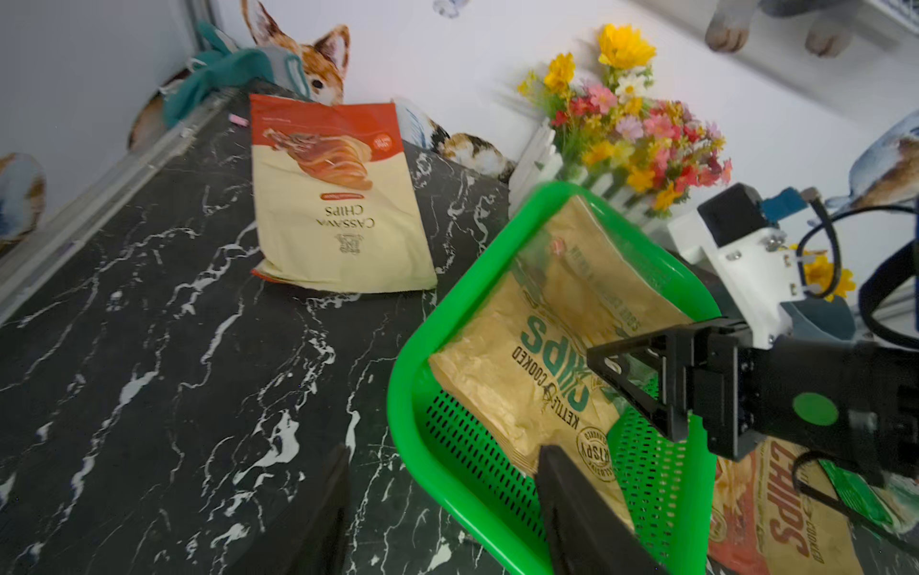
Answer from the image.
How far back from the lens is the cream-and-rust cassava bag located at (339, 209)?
Approx. 390 mm.
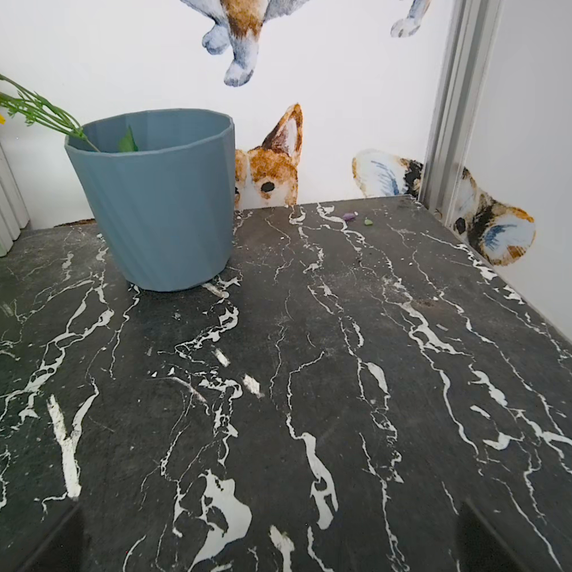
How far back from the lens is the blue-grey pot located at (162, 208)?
Approx. 289 mm.
